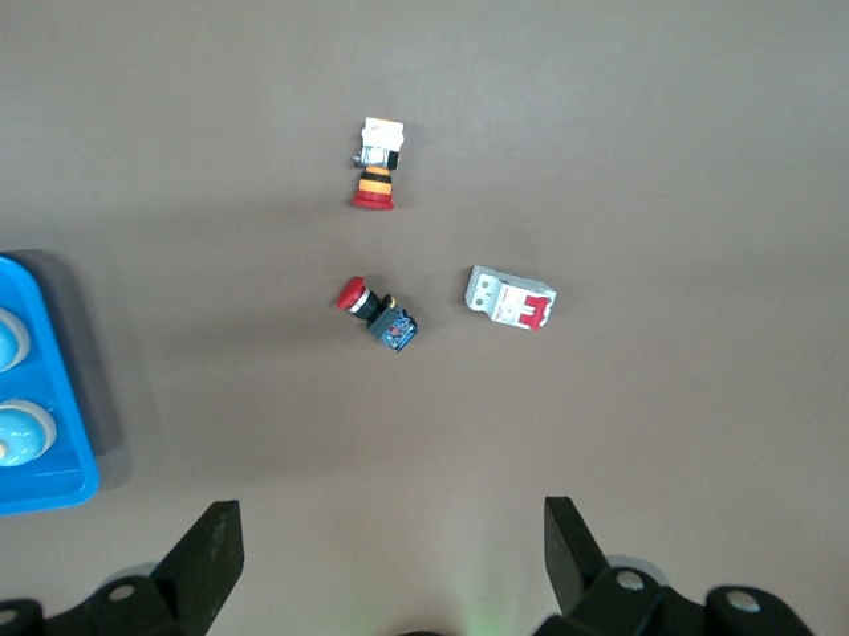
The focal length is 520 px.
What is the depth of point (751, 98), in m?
0.487
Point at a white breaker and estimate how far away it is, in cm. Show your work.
Position in the image: (518, 301)
Edges: (467, 288), (549, 310)
Apparent span = √((549 - 467)² + (310 - 288)²) = 85 px
Physical span ≈ 8.1 cm
Distance = focal length · physical span / apparent span = 520 · 8.1 / 85 = 49.6 cm
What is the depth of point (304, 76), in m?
0.445
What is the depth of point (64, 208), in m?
0.460
